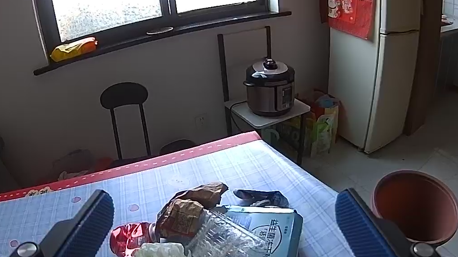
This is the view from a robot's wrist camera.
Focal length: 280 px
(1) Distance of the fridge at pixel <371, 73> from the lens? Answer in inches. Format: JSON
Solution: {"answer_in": 61.2}
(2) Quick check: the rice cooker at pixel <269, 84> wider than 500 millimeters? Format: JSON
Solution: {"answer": false}
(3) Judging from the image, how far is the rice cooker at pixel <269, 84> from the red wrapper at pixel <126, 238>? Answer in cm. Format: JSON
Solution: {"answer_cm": 110.6}
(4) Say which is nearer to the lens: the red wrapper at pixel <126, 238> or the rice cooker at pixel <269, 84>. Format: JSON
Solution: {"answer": "red wrapper"}
